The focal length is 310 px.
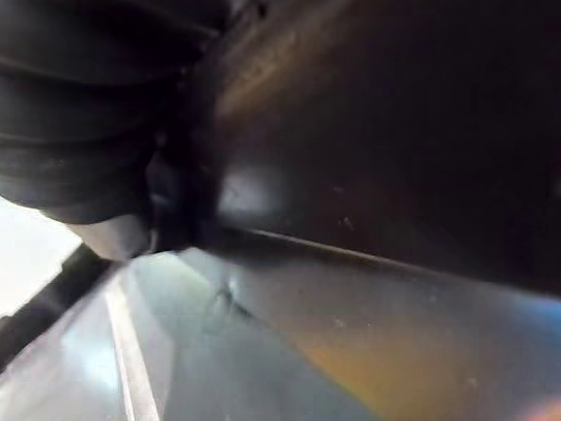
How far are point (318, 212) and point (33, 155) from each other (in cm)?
5.5

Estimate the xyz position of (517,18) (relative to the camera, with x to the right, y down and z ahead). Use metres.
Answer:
(0.027, -0.021, 0.035)

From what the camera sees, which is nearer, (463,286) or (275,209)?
(463,286)

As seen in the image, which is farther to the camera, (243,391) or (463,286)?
(243,391)

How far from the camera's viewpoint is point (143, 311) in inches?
4.00

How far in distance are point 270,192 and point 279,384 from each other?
1.64 inches

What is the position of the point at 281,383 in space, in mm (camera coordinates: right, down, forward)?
(0, 37, 67)

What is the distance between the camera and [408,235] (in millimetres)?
51

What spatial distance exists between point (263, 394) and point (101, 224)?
0.184 feet

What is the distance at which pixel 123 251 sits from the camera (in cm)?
8.9

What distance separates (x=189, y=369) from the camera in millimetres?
80

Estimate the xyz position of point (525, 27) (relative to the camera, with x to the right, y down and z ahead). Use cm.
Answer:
(2.7, -2.0, 3.5)

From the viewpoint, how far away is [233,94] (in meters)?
0.067

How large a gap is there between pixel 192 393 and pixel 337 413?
0.119 feet

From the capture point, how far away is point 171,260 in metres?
0.107

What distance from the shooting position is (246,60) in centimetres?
6.2

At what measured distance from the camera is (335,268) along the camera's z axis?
63 mm

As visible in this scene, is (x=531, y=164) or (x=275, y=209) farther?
(x=275, y=209)

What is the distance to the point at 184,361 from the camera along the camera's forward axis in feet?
0.269

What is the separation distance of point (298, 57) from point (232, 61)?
16 millimetres
